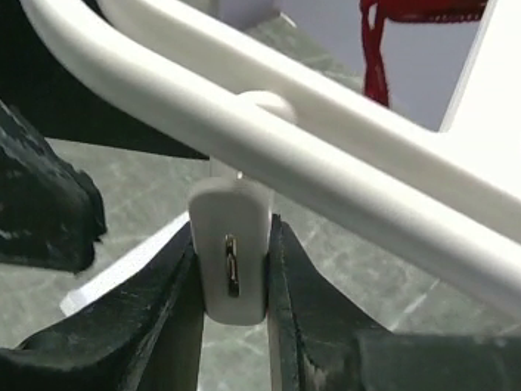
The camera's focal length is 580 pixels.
How far would my fingertips travel in a straight line to get to the small white plastic clip located at x=235, y=247? [inches] Return JSON.
Answer: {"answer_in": 1.2}
